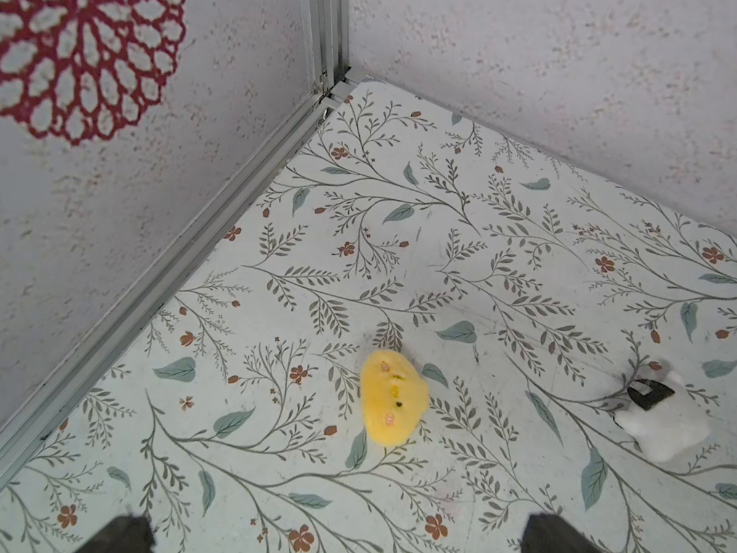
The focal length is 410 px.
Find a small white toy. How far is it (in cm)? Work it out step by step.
Position in the image: (657, 421)
Opposite edges: (631, 436), (690, 396)
Size in pixels = sqrt((690 - 631)**2 + (436 - 396)**2) = 71 px
Real size ~ 4.6 cm
Distance = focal length * real size / size in pixels = 410 * 4.6 / 71 = 26.6 cm
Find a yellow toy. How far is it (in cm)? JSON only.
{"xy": [391, 408], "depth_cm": 28.2}
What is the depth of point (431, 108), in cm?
44.2
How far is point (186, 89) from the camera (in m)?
0.365
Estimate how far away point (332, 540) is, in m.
0.271
